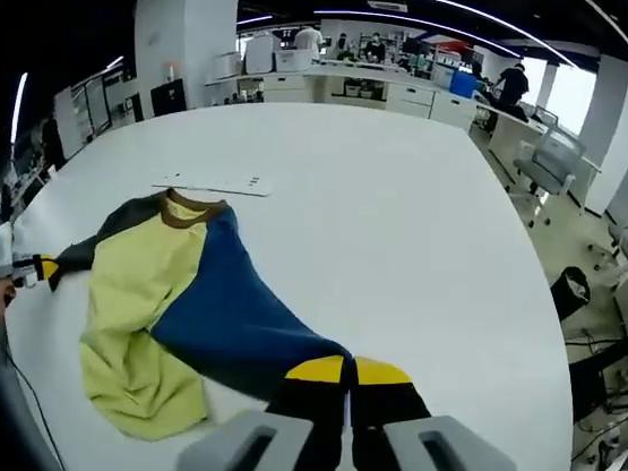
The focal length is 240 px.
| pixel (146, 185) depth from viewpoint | 42.8 cm |
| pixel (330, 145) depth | 50.3 cm |
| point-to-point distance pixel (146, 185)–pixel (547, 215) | 291.4 cm |
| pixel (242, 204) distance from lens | 35.1 cm |
